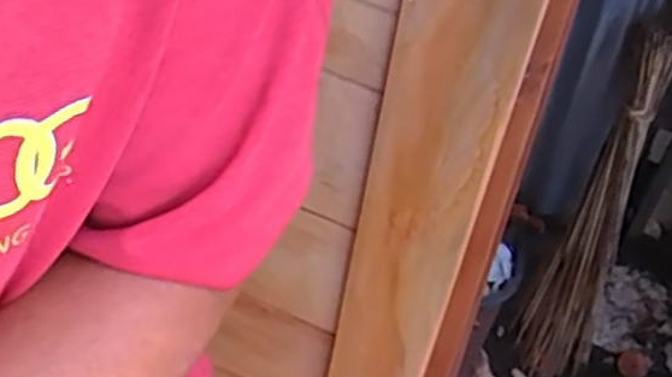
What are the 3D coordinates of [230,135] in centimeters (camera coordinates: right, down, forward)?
(-3.7, -1.9, 29.1)

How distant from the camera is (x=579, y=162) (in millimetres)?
1426

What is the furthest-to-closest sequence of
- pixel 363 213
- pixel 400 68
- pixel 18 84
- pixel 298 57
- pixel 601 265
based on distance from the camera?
pixel 601 265 > pixel 363 213 > pixel 400 68 > pixel 298 57 > pixel 18 84

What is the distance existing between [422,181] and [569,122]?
606 mm

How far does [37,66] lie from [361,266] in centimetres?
79.0

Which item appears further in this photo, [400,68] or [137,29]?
[400,68]

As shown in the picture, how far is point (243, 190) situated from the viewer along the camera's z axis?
1.044 feet

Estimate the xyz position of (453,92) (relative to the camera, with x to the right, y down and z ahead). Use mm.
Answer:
(112, -92, 780)

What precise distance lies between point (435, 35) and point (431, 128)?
104mm

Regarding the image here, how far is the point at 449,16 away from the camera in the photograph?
2.397ft

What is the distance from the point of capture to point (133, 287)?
1.049ft

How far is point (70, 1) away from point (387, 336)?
2.846 ft

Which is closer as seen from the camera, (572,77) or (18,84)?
(18,84)

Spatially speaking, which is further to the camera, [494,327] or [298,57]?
[494,327]

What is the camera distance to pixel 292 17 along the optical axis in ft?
0.91

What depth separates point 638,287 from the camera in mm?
1564

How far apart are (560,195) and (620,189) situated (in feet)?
0.82

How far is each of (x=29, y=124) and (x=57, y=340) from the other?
0.352ft

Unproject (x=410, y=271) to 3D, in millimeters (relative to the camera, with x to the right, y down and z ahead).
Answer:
(87, 97, 961)

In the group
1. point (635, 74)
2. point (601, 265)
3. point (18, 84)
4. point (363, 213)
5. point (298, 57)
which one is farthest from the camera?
point (601, 265)

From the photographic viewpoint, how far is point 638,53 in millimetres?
1164

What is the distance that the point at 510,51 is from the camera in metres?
0.73

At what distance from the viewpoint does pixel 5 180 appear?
9.13 inches
